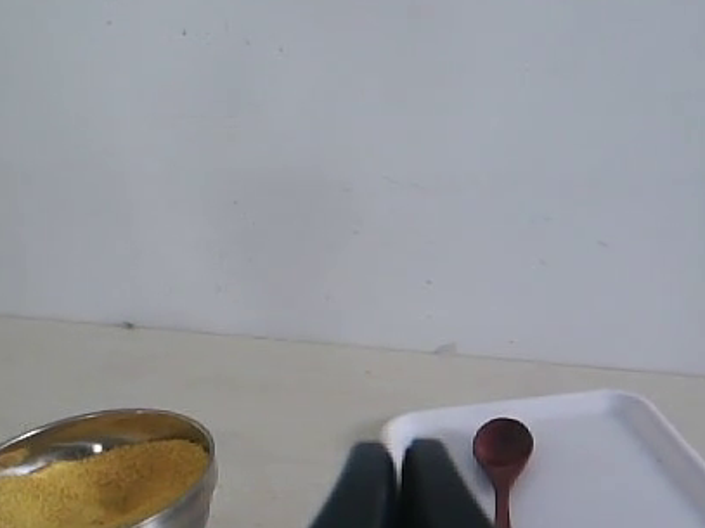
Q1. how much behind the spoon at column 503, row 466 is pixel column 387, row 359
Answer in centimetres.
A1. Depth difference is 20.1 centimetres.

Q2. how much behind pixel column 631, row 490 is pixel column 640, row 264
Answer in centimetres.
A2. Depth difference is 12.4 centimetres.

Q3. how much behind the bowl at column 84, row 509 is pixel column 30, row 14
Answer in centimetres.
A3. Depth difference is 28.0 centimetres.

